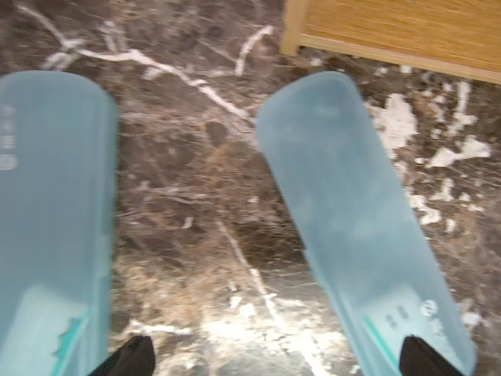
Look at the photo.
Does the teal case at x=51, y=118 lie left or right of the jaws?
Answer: Left.
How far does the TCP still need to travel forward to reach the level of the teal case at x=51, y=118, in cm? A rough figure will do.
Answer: Roughly 11 centimeters.
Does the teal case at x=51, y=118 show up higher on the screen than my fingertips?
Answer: Yes.
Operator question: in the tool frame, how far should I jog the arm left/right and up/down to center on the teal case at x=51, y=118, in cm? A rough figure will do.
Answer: 14 centimeters to the left; 6 centimeters up.
